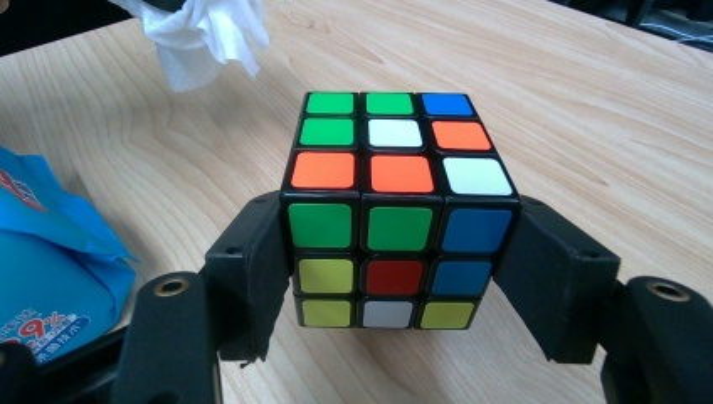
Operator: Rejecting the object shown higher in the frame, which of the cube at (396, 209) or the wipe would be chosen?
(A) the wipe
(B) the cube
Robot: B
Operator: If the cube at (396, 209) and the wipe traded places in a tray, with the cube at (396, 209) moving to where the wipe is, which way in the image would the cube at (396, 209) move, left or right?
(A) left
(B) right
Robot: A
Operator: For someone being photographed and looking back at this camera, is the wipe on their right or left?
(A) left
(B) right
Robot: B
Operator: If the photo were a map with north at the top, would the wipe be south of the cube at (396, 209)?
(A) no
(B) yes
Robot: A
